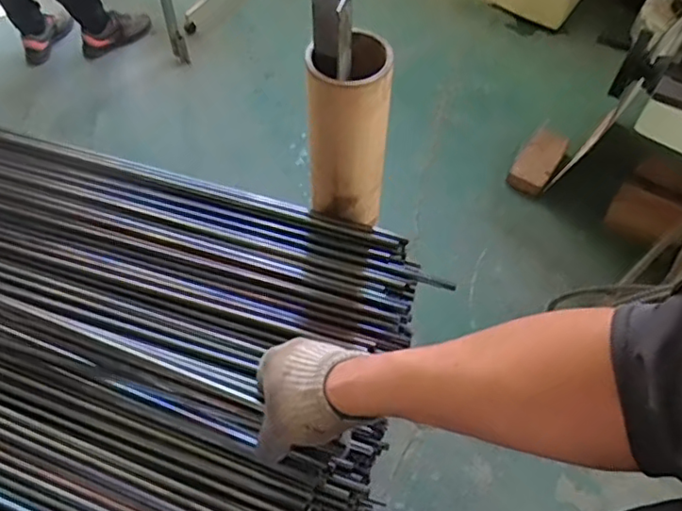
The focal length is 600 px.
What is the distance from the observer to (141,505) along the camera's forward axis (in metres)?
0.581

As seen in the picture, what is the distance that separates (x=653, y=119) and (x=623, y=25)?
1401 mm

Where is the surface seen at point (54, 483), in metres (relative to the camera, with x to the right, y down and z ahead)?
(-0.290, 0.230, 0.594)

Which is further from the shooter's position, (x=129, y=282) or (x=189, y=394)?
(x=129, y=282)

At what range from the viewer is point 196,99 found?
2131 millimetres

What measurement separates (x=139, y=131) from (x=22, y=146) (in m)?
1.226

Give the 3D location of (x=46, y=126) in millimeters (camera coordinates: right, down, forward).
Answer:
(-993, -435, 1983)

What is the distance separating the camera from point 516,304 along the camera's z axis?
1739mm

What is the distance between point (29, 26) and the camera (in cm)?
219.3

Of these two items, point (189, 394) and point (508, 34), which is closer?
point (189, 394)

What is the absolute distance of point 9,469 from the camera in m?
0.599

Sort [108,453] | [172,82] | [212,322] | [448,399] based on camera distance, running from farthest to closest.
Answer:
[172,82] > [212,322] > [108,453] > [448,399]

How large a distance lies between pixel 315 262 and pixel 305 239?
3.4 cm

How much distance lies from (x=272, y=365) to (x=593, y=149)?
1569 mm

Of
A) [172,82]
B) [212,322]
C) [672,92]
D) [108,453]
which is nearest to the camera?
[108,453]

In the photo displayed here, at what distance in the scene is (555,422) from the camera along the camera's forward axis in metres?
0.399

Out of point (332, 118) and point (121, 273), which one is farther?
point (121, 273)

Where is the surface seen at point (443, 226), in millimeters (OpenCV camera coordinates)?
(309, -87, 1841)

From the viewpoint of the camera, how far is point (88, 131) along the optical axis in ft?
6.533

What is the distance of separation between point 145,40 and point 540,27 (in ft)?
5.043

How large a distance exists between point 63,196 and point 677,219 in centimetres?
151.8

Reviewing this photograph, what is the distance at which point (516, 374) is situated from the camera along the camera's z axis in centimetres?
40.7

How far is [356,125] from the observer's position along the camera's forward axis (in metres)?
0.640
